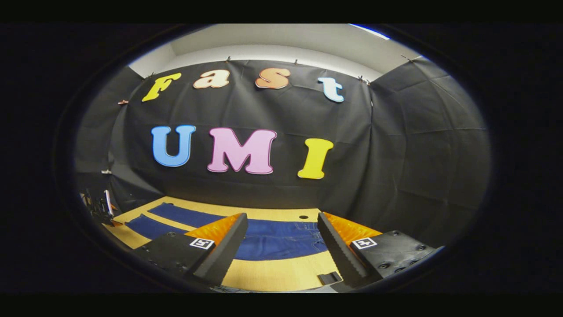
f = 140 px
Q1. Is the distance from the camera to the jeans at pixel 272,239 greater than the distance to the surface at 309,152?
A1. nope

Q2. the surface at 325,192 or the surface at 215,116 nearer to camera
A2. the surface at 215,116

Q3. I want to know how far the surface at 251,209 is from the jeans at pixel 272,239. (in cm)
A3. roughly 34.7 cm

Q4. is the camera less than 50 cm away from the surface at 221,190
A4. nope

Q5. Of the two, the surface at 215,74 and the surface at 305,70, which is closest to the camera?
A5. the surface at 215,74

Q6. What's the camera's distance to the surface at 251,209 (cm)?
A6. roughly 90.1 cm

